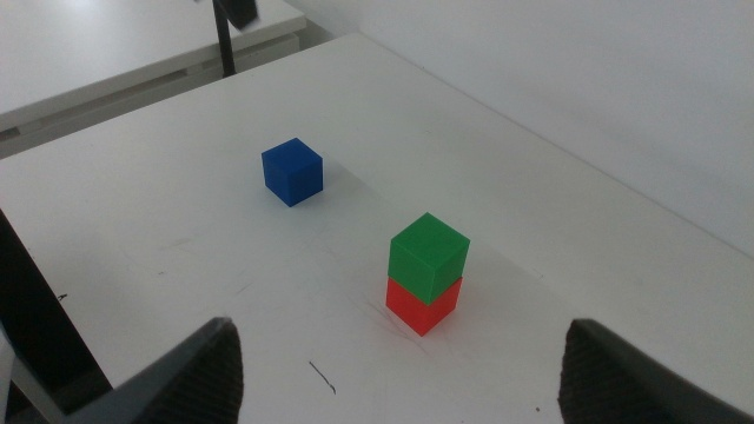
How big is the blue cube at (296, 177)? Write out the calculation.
Physical size ≈ 6.7 cm
Endpoints: (280, 145), (306, 196)
Size in pixels = √((306 - 280)² + (196 - 145)²) = 57 px
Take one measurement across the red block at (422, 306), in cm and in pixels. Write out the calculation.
Physical size ≈ 6.7 cm
Endpoints: (388, 306), (455, 306)
Size in pixels = 455 - 388 = 67 px
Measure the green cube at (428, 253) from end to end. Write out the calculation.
Physical size ≈ 6.8 cm
Endpoints: (404, 286), (449, 227)
Size in pixels = √((449 - 404)² + (286 - 227)²) = 74 px
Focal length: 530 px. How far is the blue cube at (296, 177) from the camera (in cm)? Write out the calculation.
Depth = focal length × physical size / size in pixels = 530 × 6.7 / 57 = 62.3 cm
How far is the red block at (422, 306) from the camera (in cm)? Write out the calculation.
Depth = focal length × physical size / size in pixels = 530 × 6.7 / 67 = 53.0 cm
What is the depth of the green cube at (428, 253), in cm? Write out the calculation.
Depth = focal length × physical size / size in pixels = 530 × 6.8 / 74 = 48.7 cm
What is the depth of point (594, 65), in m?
0.65
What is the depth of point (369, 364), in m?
0.49
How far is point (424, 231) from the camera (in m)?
0.47
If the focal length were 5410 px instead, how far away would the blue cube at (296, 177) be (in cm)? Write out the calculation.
Depth = focal length × physical size / size in pixels = 5410 × 6.7 / 57 = 635.9 cm
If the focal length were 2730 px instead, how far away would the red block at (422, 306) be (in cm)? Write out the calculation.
Depth = focal length × physical size / size in pixels = 2730 × 6.7 / 67 = 273.0 cm
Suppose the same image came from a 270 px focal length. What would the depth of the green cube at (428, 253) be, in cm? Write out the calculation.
Depth = focal length × physical size / size in pixels = 270 × 6.8 / 74 = 24.8 cm
